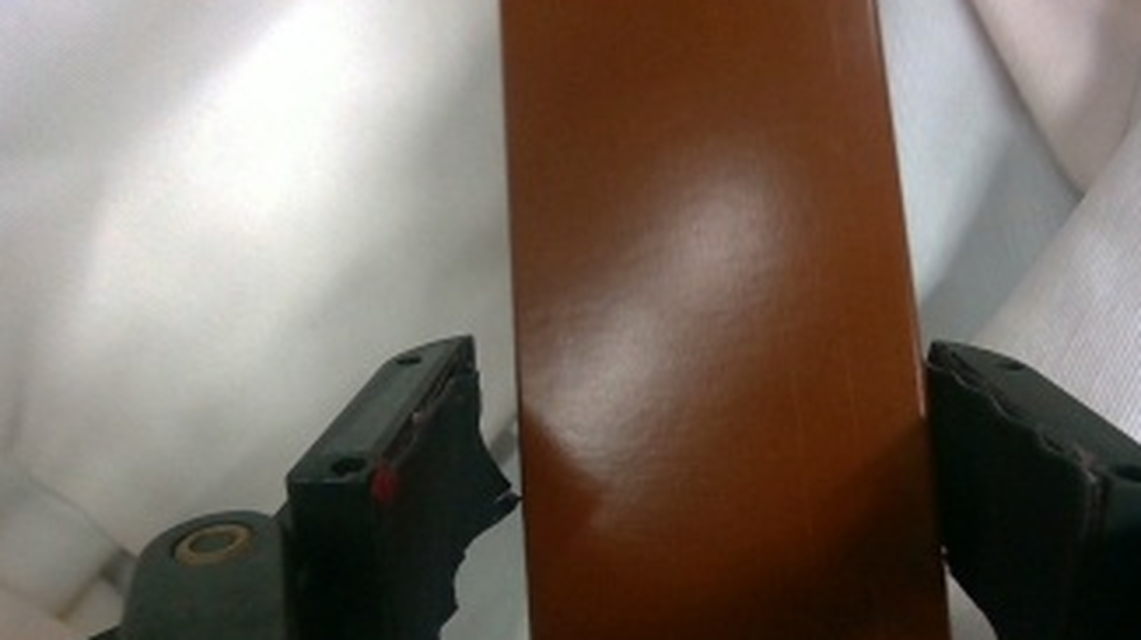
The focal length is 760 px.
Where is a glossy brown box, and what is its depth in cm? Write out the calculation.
Pixel: (740, 624)
Endpoints: (519, 355), (914, 333)
Span in pixels = sqrt((914 - 519)^2 + (355 - 333)^2) = 396 px
Actual span ≈ 4.4 cm
Distance from the camera = focal length * actual span / span in pixels = 760 * 4.4 / 396 = 8.4 cm
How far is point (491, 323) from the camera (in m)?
0.161
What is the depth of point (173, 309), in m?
0.156
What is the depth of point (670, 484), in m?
0.081
